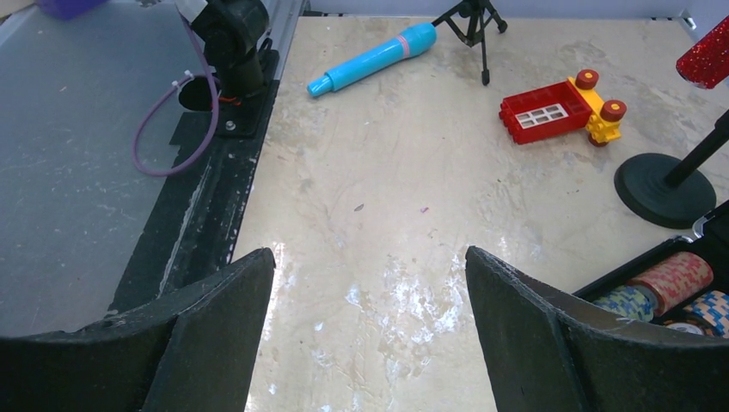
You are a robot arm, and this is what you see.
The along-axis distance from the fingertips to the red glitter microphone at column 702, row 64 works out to 23.0cm.
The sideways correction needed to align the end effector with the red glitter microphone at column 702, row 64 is 29.1cm right.
